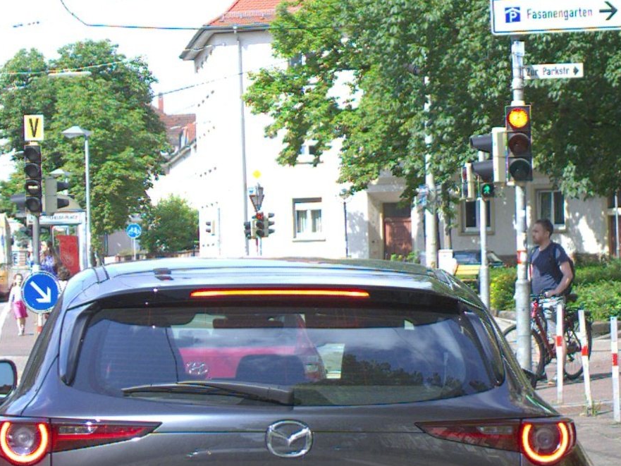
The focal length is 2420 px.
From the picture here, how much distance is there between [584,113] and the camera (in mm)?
47488

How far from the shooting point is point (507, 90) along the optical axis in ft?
148

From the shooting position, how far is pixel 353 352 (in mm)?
8239

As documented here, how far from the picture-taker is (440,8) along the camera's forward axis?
149ft

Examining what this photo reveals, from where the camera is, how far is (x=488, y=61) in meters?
45.4

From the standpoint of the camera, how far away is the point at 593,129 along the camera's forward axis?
45.8m

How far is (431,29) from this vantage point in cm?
4616
